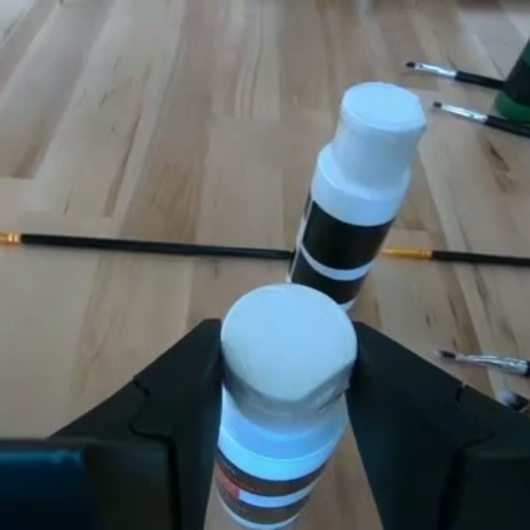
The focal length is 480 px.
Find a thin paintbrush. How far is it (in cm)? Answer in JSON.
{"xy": [463, 75], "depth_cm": 35.6}
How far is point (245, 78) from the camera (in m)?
0.334
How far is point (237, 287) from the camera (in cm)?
22.2
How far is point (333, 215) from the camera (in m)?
0.168
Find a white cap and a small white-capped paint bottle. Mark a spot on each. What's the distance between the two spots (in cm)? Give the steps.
White cap: pixel (380, 125), depth ≈ 14.3 cm
Small white-capped paint bottle: pixel (364, 161), depth ≈ 15.1 cm
Offset across the image ≈ 0.9 cm
Depth offset = 15.1 - 14.3 = 0.8 cm
Straight-line distance = √(offset across the image² + depth offset²) = √(0.9² + 0.8²) = 1.2 cm
